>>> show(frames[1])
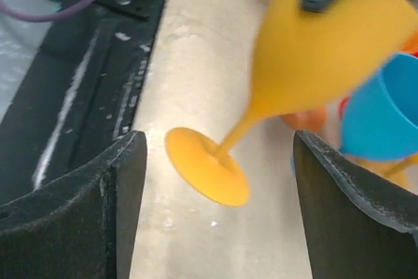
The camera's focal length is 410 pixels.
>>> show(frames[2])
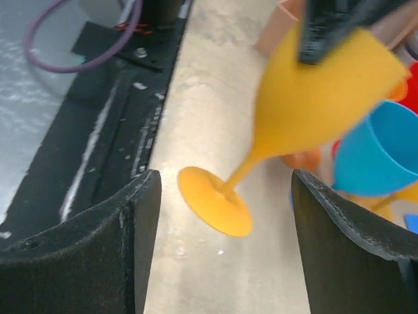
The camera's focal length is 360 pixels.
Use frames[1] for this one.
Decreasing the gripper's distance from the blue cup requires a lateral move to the right.
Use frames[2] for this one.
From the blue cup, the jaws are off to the left as seen in the photo.
